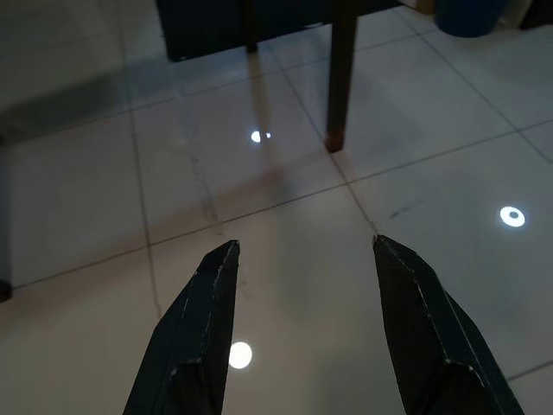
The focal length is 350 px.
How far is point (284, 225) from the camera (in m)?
0.919
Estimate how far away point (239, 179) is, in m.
1.002
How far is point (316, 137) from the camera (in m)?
1.062
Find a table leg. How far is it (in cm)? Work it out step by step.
Position in the image: (337, 88)
Edge pixels: (329, 75), (351, 76)
Size in pixels = √((351 − 329)² + (76 − 75)²) = 22 px
True size ≈ 5.1 cm
Depth = focal length × true size ÷ size in pixels = 350 × 5.1 ÷ 22 = 81.1 cm
